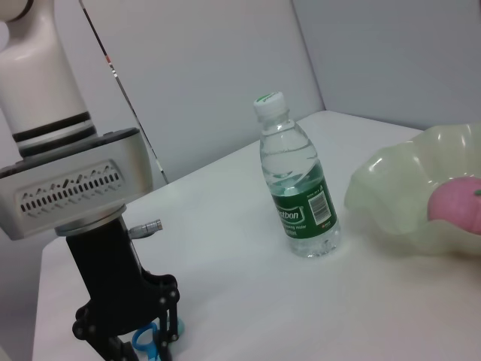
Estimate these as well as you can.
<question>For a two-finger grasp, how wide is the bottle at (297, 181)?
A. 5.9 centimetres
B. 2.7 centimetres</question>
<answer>A.</answer>
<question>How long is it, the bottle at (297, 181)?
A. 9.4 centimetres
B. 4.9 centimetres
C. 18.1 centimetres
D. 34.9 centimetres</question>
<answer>C.</answer>
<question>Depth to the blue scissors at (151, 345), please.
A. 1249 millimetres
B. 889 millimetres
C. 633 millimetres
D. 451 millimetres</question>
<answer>D.</answer>
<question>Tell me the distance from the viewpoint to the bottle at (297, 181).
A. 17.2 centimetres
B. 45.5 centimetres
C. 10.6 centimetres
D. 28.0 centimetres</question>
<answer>B.</answer>
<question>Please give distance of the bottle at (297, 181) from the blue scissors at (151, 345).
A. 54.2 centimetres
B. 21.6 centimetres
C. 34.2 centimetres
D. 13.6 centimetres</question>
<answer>B.</answer>
